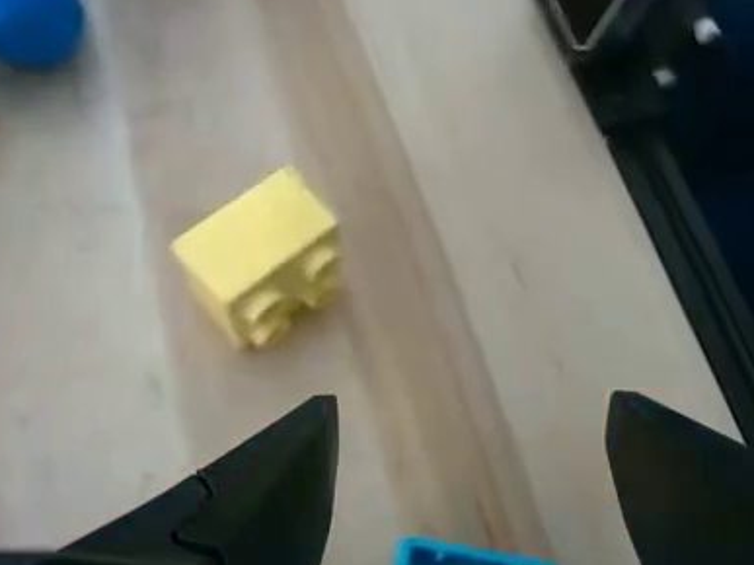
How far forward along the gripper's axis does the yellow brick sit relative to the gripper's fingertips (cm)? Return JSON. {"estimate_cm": 3.4}
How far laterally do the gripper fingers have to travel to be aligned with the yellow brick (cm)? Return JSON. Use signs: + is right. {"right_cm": -4.5}
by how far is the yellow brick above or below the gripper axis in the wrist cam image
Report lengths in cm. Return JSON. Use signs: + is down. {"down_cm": -2.0}
